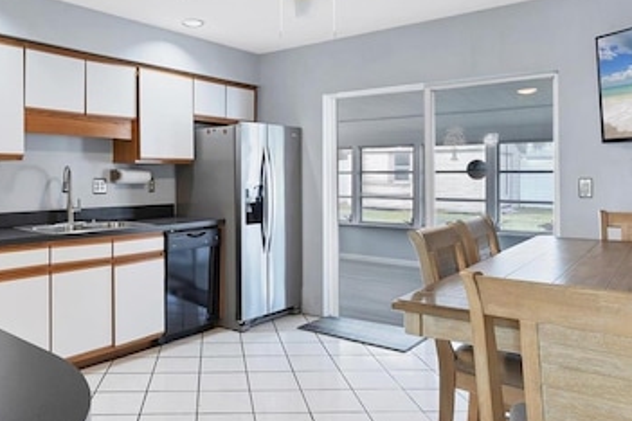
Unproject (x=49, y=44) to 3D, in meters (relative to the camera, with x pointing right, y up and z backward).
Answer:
(-1.75, 1.09, -3.27)

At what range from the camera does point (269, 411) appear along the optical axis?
9.46 feet

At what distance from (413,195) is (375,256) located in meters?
1.08

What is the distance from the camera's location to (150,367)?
11.2ft

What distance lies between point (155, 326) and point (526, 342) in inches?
116

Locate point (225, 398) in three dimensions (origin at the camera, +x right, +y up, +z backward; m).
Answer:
(-0.51, -1.03, -3.00)

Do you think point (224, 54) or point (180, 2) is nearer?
point (180, 2)

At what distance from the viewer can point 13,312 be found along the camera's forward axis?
283cm

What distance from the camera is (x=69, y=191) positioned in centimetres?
354

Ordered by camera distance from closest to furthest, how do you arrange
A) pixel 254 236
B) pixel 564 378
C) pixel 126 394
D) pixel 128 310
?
pixel 564 378, pixel 126 394, pixel 128 310, pixel 254 236

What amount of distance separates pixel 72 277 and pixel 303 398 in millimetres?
1531

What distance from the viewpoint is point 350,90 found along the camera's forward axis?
4.63 meters

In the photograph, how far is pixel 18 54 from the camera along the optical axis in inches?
122

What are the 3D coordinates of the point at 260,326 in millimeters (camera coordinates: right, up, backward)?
(-479, -939, -4462)

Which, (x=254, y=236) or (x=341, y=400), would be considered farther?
(x=254, y=236)

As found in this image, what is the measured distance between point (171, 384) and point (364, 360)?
1291 mm

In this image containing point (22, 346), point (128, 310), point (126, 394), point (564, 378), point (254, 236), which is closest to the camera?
point (22, 346)

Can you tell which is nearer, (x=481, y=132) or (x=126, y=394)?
(x=126, y=394)

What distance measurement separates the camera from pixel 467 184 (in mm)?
5517

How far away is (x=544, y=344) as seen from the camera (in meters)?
1.31

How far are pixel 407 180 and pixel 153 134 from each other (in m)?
4.67

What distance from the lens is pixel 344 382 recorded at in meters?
3.35

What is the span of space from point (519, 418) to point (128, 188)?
329 centimetres
